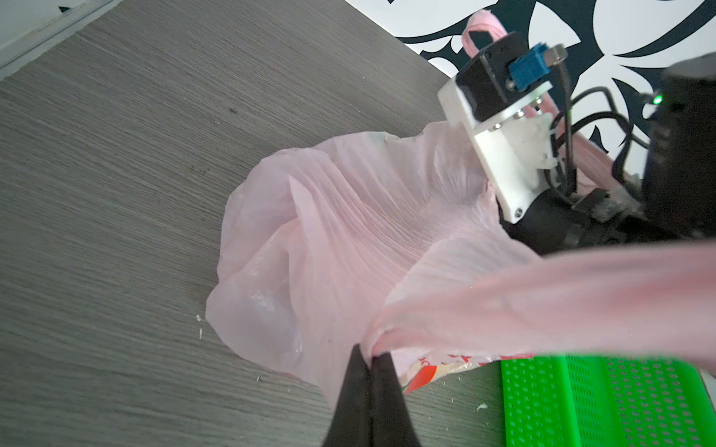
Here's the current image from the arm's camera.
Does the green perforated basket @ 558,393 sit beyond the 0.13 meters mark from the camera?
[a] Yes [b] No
a
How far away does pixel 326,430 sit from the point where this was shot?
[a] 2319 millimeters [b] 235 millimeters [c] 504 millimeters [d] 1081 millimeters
b
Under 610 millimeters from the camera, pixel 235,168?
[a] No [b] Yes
b
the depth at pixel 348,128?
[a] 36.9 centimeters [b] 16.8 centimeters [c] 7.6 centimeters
a
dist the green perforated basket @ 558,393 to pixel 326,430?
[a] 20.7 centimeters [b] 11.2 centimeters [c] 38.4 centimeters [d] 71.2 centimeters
a
